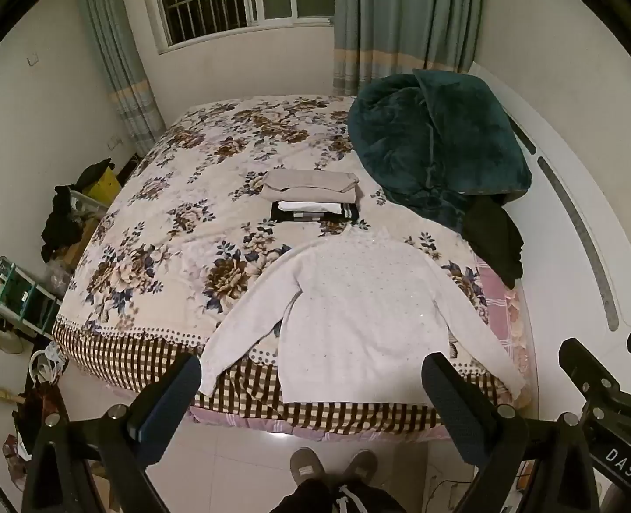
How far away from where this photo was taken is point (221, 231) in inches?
35.02

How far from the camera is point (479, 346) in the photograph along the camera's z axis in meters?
0.65

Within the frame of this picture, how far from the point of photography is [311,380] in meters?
0.61

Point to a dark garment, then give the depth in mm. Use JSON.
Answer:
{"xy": [494, 240], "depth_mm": 805}

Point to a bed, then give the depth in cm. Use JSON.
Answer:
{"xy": [185, 162], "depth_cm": 114.7}

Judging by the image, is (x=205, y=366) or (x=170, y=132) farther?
(x=170, y=132)

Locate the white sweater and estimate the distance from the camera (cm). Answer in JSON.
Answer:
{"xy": [351, 302], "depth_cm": 73.9}

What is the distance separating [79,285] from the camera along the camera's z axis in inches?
30.63

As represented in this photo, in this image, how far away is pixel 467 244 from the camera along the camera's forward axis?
857 mm

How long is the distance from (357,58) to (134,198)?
4.915 feet

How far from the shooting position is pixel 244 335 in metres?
0.68

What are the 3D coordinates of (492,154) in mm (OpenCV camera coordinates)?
(663, -396, 798)

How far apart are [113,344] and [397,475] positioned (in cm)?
117.5

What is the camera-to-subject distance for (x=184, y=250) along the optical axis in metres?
0.85

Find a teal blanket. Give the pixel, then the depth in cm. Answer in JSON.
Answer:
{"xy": [434, 144], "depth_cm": 91.1}

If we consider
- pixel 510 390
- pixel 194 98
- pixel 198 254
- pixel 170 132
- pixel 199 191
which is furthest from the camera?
pixel 194 98

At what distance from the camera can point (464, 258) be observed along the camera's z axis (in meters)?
0.82

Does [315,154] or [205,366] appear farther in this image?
[315,154]

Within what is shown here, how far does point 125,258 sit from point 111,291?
14.5 cm

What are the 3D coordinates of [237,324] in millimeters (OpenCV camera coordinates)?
(-214, 183, 696)

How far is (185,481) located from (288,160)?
1476 millimetres
